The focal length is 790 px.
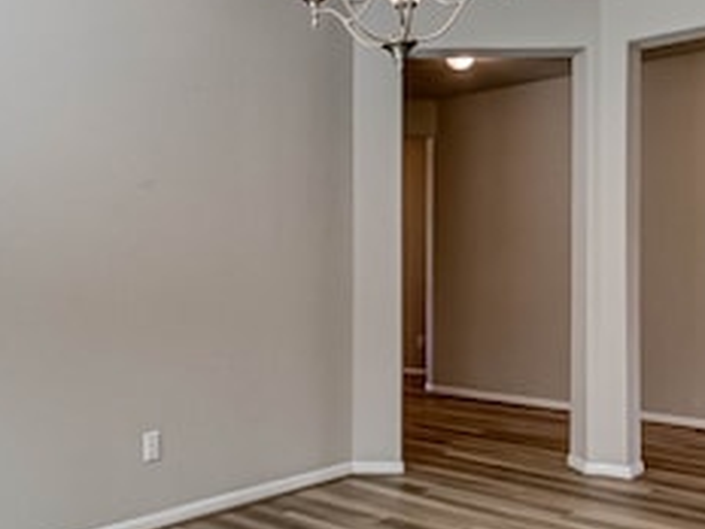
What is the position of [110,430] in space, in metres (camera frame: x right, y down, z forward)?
(-1.03, 0.70, 3.21)

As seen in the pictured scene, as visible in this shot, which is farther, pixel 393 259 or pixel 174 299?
pixel 393 259

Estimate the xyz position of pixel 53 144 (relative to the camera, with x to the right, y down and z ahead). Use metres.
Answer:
(-1.19, -0.47, 2.99)

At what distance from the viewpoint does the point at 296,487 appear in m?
4.08

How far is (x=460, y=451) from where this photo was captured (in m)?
5.08

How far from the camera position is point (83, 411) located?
3107mm

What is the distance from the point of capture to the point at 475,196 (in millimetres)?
7137

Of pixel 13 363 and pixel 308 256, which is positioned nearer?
pixel 13 363

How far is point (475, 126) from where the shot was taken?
23.4ft

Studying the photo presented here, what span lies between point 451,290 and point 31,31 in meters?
4.98

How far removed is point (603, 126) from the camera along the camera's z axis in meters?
4.61

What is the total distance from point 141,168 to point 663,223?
4235 millimetres

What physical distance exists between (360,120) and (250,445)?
1.86 metres

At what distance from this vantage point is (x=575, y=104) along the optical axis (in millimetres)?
4737

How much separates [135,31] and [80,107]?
1.49ft

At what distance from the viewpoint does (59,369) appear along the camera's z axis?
9.90 feet

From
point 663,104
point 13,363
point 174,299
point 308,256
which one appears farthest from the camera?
point 663,104

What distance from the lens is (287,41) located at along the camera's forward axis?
404 cm

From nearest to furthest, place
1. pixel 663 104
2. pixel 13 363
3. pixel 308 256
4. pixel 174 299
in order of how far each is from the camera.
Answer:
pixel 13 363 → pixel 174 299 → pixel 308 256 → pixel 663 104

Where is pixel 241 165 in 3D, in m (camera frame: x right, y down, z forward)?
(-0.56, -0.47, 3.77)

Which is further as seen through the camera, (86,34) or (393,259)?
(393,259)

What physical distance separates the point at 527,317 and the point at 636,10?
2.94 m

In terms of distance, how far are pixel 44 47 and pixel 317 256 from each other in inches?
70.3
